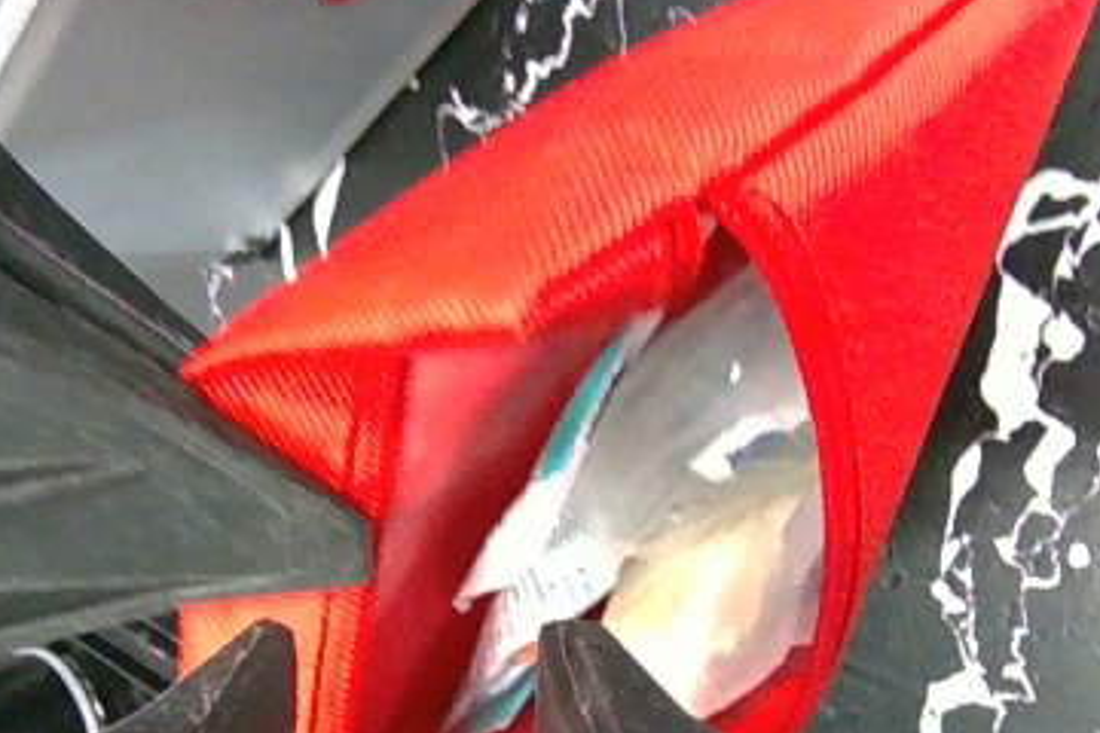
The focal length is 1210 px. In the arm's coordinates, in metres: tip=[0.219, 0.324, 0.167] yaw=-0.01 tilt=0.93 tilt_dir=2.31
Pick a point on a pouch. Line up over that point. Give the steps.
Pouch: pixel (872, 132)
Going straight down, the gripper lands at: (634, 557)
Gap right in the image ≈ 0.041 m
Gap up in the image ≈ 0.060 m
Image right, in the arm's axes = (cos(yaw), sin(yaw)) = (cos(-0.01), sin(-0.01)) = (1.000, -0.010)
Image up, in the arm's axes = (-sin(yaw), cos(yaw)) = (0.010, 1.000)
Move = gap right × image right + gap up × image up = 0.041 × (1.000, -0.010) + 0.060 × (0.010, 1.000) = (0.042, 0.060) m
New position = tip + move = (0.219, 0.324) + (0.042, 0.060) = (0.261, 0.384) m
Length of the move = √(0.042² + 0.060²) = 0.073 m
Already lined up (within 0.02 m)? 0.073 ≥ 0.02, so no
